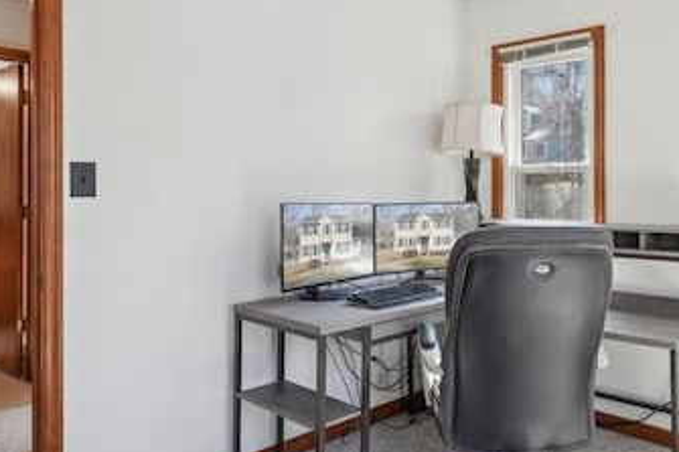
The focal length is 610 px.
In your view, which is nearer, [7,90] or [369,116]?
[369,116]

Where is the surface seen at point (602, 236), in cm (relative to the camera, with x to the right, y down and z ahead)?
(84, 3, 184)

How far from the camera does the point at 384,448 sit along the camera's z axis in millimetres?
2949

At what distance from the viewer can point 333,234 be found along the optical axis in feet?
8.96

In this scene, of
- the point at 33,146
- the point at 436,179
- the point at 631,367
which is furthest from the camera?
the point at 436,179

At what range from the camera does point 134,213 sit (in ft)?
8.04

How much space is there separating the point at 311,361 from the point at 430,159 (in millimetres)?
1331

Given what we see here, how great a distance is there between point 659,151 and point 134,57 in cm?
231

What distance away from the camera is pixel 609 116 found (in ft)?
9.54

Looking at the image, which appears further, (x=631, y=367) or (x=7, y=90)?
(x=7, y=90)

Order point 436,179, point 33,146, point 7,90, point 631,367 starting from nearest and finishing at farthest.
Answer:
point 33,146 < point 631,367 < point 436,179 < point 7,90

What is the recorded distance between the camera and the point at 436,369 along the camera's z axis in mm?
2176

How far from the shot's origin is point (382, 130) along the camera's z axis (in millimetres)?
3275

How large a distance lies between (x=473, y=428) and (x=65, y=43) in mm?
1896

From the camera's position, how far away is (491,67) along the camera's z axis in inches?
137

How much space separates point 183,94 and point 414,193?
4.66 feet

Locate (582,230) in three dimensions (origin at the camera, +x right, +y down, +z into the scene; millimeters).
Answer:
(760, 13, 1811)

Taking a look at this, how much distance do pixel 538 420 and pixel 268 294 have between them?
4.43 ft

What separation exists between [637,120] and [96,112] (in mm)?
2352

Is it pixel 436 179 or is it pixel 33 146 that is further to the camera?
pixel 436 179

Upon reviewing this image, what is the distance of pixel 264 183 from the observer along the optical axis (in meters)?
2.82

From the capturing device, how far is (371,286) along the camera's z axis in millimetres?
2846

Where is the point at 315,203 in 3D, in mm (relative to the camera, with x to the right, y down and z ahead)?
(-89, -101, 2737)
